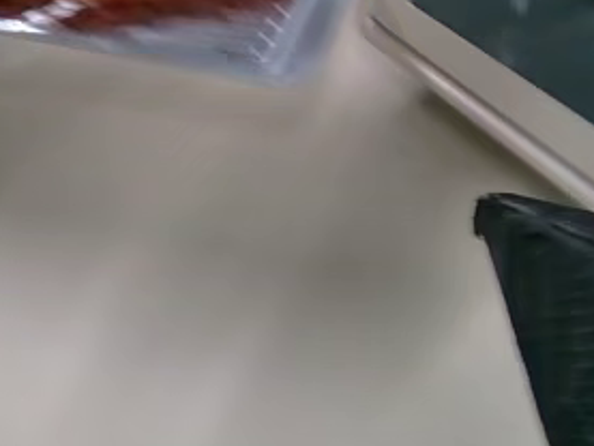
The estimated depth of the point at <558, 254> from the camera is 0.090 m.
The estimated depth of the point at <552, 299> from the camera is 0.092 m.
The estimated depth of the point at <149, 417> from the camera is 0.253 m.
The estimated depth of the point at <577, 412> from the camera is 0.088 m.
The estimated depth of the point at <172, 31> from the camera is 0.335 m.
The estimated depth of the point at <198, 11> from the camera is 0.347 m.
